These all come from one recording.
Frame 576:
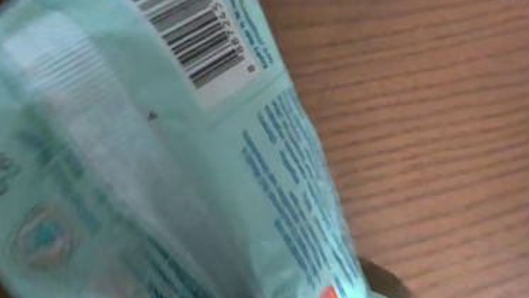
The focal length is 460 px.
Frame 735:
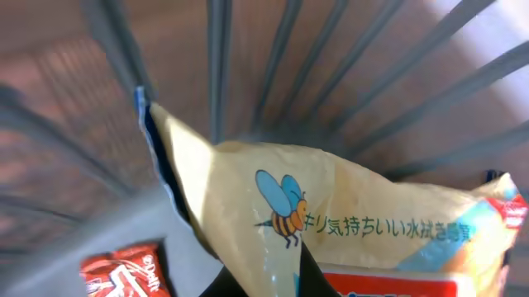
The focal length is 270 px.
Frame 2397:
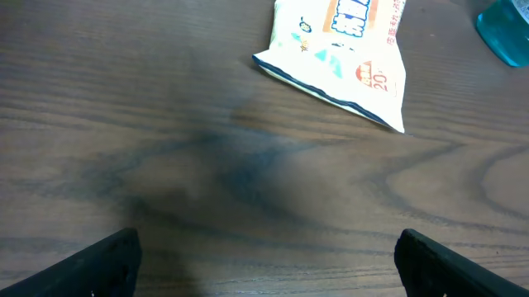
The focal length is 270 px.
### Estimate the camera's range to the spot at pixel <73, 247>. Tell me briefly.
6.0 inches or so.

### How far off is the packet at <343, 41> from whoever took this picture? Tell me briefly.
Somewhere near 8.5 inches.

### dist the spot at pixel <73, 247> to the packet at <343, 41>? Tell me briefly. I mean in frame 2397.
Approximately 9.2 inches.

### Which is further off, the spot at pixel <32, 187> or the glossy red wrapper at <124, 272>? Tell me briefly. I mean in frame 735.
It would be the glossy red wrapper at <124, 272>.

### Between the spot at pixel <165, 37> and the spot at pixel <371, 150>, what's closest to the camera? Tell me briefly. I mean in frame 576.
It looks like the spot at pixel <165, 37> is nearer.

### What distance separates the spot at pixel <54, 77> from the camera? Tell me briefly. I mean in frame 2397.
Looks like 7.2 inches.

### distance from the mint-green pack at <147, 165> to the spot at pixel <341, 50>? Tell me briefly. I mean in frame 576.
roughly 2.3 inches

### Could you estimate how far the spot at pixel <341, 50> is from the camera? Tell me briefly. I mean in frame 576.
Roughly 4.5 inches.

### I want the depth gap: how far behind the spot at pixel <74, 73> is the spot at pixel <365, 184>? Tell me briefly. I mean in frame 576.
The gap is 1.7 inches.

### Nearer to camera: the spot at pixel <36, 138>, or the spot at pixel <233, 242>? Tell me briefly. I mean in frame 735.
The spot at pixel <233, 242>, by the look of it.

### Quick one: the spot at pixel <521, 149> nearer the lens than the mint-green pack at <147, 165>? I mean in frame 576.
no

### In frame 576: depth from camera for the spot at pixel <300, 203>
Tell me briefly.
Estimated at 3.6 inches.

